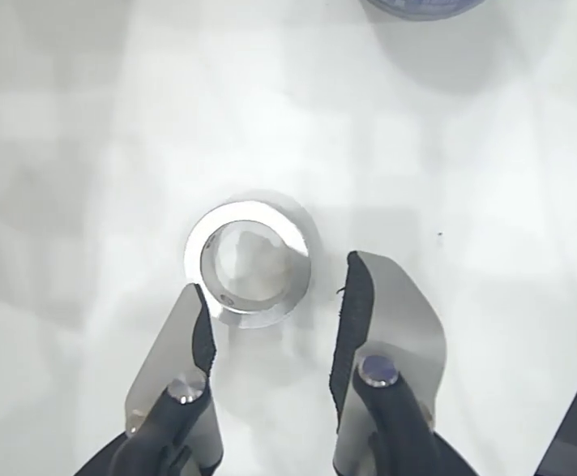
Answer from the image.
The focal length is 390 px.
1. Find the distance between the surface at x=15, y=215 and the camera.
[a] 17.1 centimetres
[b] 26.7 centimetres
a
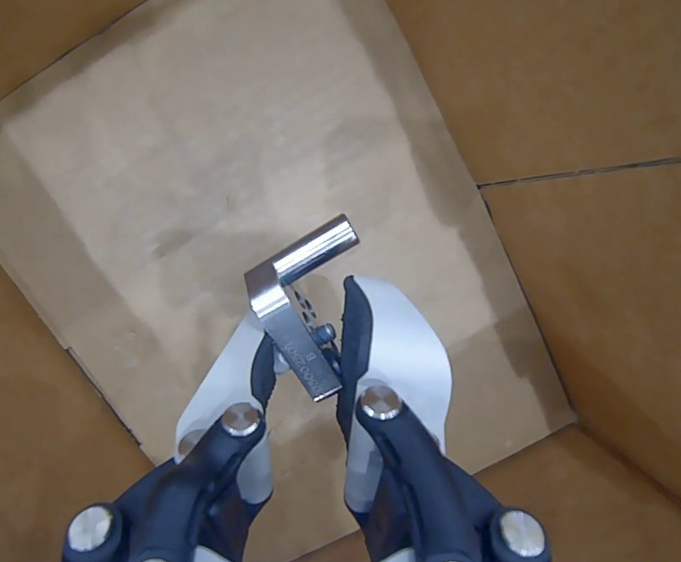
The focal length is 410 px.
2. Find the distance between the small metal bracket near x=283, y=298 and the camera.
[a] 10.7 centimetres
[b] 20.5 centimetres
a
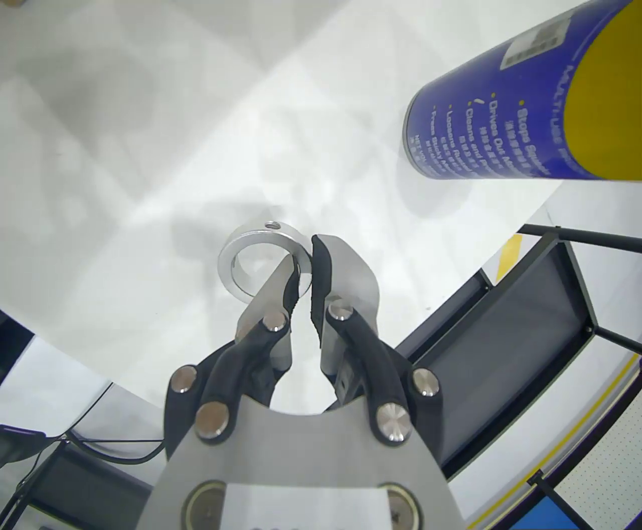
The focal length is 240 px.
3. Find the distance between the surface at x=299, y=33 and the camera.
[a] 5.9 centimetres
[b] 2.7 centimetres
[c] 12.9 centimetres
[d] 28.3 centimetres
c
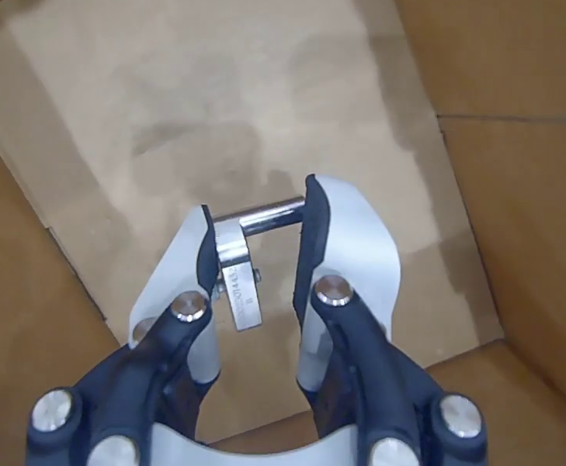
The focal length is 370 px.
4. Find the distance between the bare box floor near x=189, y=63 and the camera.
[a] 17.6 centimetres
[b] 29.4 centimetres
a
